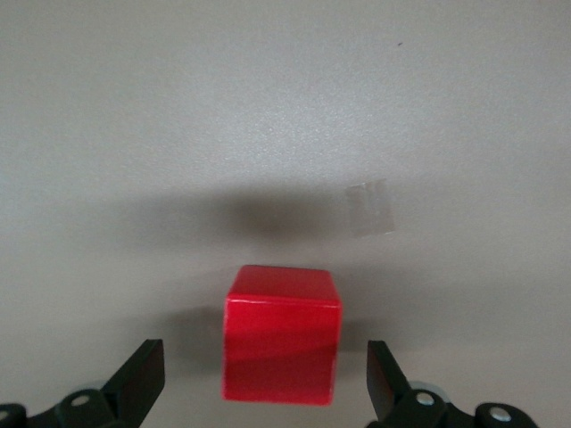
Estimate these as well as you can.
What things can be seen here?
A red block, two black gripper fingers and a small piece of clear tape on a pale grey surface.
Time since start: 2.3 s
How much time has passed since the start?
2.3 seconds have passed since the start.
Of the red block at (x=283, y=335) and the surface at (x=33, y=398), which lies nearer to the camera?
the red block at (x=283, y=335)
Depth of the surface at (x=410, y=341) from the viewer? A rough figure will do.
20 centimetres
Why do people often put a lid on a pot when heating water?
A lid keeps the heat in, so the water boils sooner.
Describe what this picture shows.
A red block sits on a pale grey surface between the two open black fingers of a gripper, with soft shadows behind it.
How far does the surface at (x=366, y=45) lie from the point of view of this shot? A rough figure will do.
18 centimetres
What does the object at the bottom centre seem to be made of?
Probably plastic or painted wood
